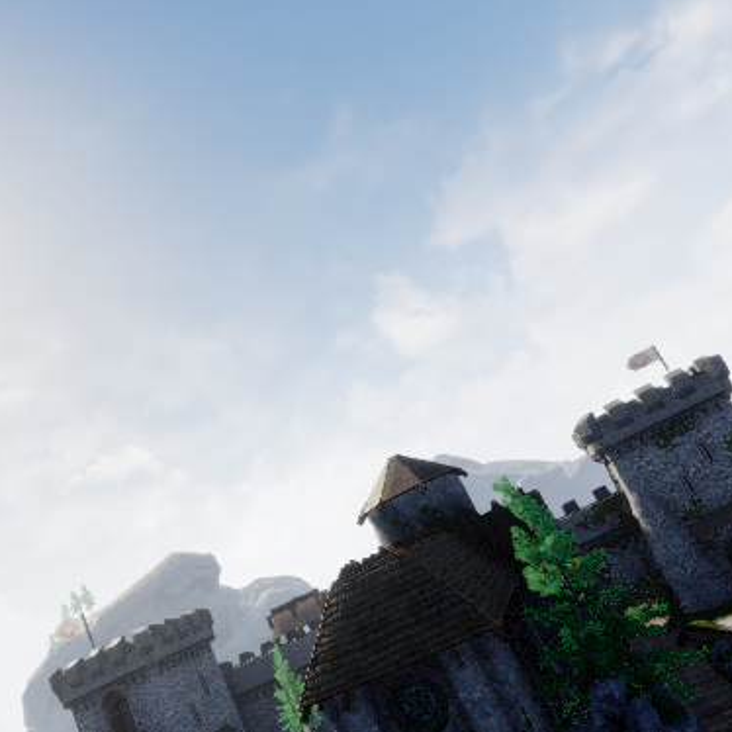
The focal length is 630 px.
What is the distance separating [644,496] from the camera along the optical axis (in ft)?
172

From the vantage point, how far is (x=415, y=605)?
782 inches

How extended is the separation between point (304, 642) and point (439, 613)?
4653 cm

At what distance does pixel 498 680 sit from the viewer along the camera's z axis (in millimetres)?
18409

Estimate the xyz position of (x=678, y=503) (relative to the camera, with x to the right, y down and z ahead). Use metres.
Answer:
(24.66, 11.46, 51.88)

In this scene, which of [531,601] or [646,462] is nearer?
[531,601]

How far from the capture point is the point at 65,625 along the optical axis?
2036 inches

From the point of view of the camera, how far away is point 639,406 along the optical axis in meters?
53.6

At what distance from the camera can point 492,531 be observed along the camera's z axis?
1246 inches

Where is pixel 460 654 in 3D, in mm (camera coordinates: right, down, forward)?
(2845, 8916, 18641)

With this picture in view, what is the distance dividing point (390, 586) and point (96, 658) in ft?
139

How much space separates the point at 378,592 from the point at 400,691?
126 inches

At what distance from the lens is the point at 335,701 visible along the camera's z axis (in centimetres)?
1937

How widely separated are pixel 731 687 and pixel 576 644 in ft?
22.9

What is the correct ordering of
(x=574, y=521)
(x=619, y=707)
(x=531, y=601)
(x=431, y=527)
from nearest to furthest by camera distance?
(x=619, y=707) → (x=531, y=601) → (x=431, y=527) → (x=574, y=521)

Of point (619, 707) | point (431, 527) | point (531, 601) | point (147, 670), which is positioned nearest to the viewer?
point (619, 707)

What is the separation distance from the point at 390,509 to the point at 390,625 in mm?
12811

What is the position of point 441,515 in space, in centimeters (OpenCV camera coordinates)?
(374, 789, 3205)

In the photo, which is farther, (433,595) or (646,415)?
(646,415)

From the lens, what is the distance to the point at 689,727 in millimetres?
17179

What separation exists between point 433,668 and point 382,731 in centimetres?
269

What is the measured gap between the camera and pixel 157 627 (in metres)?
52.2
